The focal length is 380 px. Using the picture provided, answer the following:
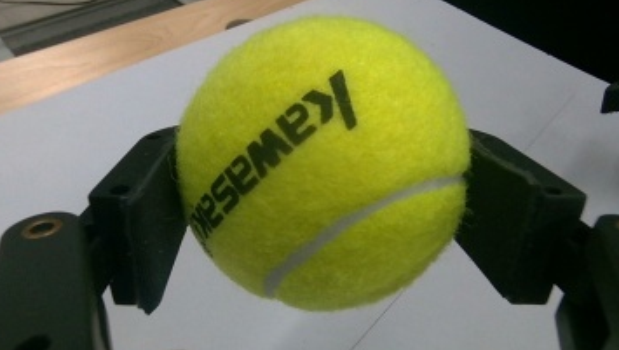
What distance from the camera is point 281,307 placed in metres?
0.219

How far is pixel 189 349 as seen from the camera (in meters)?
0.195

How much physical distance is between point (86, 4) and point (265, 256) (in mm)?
2053

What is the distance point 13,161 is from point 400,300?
0.278 m

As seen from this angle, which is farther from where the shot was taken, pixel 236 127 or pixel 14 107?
pixel 14 107

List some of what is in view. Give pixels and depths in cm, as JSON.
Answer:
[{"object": "fuzzy yellow tennis ball", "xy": [323, 161], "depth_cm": 7.4}]

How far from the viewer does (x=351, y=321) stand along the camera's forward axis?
8.73 inches

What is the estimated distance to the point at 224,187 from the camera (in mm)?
81

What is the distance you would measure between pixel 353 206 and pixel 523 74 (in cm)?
45.7

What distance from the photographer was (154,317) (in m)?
0.202

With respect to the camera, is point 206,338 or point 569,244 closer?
point 569,244

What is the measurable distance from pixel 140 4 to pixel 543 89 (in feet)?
6.034

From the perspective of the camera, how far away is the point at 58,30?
1527 millimetres

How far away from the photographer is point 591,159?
36.3 cm

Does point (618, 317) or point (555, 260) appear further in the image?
point (555, 260)

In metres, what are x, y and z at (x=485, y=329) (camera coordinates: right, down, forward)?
(0.108, 0.095, 0.234)

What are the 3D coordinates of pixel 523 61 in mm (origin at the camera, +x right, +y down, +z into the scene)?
(255, -135, 465)

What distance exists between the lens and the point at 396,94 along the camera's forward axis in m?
0.077
